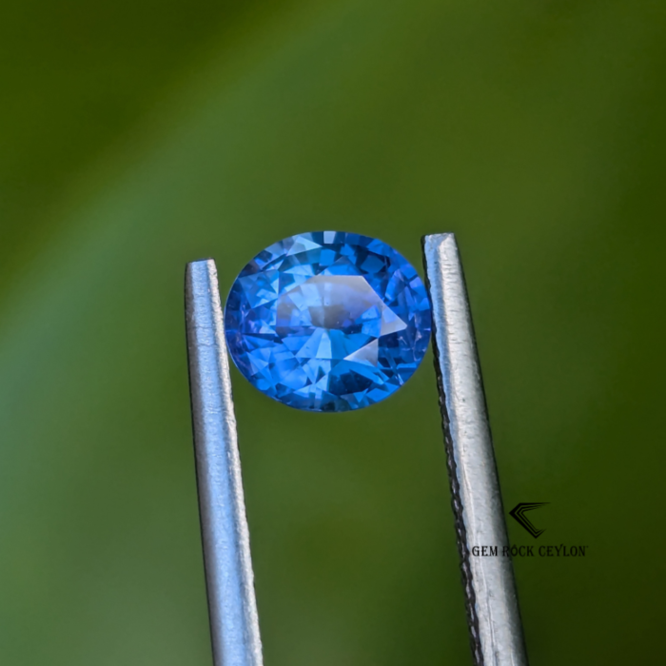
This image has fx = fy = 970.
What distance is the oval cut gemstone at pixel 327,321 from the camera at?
It's roughly 0.030 meters from the lens.
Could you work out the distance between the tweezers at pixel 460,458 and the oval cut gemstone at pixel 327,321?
About 0.006 meters apart.
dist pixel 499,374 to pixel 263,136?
0.014 meters or so.
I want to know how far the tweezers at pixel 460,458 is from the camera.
0.031 meters or so.
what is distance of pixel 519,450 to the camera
About 0.034 meters.
